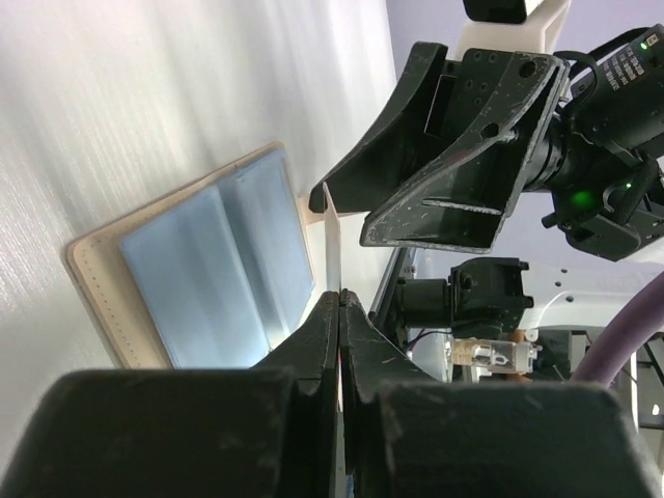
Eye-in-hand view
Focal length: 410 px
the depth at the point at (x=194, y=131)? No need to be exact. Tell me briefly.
0.19m from the camera.
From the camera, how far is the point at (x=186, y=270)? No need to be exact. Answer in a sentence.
It's about 0.17m away.
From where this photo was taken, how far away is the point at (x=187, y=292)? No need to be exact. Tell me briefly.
Around 0.17m.
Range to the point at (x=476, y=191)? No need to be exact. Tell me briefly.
0.22m.
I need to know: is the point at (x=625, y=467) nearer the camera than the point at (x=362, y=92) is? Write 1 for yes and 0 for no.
1
